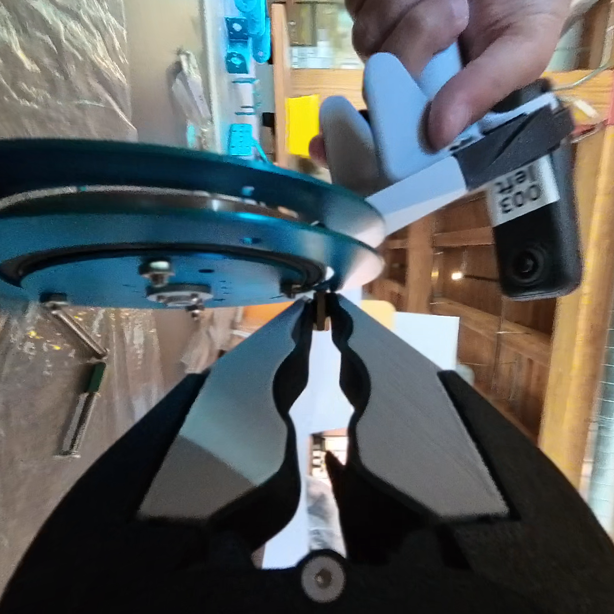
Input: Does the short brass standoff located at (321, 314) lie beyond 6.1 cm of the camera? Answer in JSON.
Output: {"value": true}
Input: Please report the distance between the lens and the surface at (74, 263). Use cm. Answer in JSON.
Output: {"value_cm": 8.9}
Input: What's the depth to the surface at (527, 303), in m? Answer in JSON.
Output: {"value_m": 4.456}
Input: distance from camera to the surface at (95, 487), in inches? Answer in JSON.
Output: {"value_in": 2.6}
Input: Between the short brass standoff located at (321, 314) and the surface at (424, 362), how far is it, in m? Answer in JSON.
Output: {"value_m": 0.046}
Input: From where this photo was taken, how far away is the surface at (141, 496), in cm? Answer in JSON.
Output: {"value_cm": 6.5}
